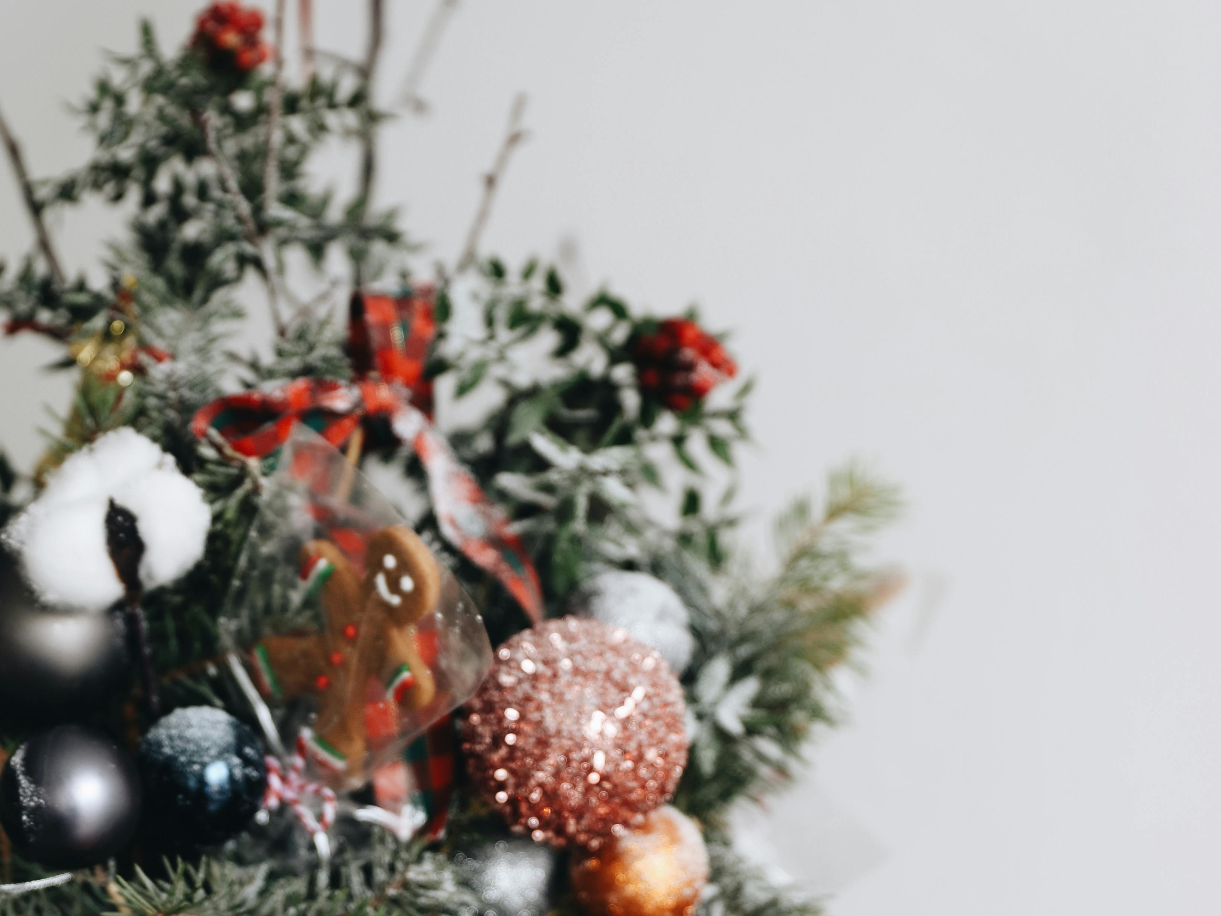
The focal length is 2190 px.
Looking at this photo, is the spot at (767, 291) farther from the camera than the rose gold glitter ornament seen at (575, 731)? Yes
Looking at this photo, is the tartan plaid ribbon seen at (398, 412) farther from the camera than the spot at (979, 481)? No
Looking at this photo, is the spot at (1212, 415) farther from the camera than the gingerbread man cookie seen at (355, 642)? Yes
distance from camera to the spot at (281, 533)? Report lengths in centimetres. 67.1
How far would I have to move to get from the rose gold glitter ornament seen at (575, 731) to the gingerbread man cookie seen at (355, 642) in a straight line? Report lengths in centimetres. 7.3
